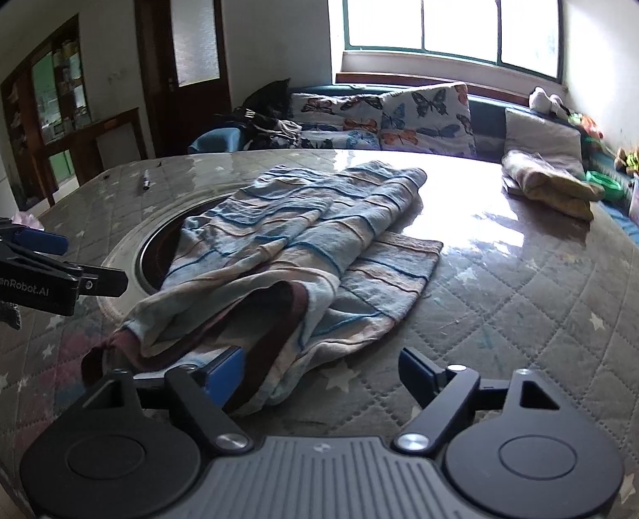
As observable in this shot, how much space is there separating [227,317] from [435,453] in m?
0.165

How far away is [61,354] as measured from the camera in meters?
0.200

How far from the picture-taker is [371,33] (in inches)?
88.38

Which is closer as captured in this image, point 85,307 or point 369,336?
point 369,336

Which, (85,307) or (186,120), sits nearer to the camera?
(85,307)

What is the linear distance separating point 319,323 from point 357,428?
8.1 cm

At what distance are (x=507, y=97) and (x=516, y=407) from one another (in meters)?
2.610

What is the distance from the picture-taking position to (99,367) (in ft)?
0.511

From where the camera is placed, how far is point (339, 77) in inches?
81.98

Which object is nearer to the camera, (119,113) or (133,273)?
(133,273)

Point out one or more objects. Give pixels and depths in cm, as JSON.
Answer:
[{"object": "big round tabletop", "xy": [530, 322], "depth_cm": 21.0}, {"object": "striped garment", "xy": [305, 255], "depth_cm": 24.0}]

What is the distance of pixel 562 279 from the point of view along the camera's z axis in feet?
0.820

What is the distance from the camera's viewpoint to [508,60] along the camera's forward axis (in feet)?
6.598

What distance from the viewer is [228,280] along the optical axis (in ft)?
0.726

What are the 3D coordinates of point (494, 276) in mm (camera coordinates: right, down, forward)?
(167, 14, 263)

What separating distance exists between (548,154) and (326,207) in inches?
79.36

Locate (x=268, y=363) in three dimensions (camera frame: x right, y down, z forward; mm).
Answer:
(-30, 60, 171)

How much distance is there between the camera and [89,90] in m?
2.151
